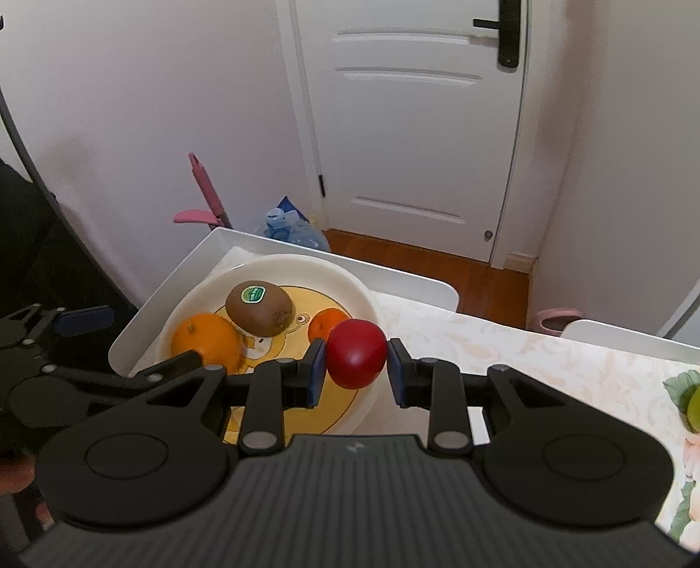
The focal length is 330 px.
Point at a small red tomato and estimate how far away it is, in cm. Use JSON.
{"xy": [355, 350], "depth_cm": 12.8}
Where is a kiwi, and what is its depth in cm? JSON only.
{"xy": [258, 306], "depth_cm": 25.8}
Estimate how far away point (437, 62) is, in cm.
83.0
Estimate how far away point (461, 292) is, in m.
1.232
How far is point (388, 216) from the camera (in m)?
1.359
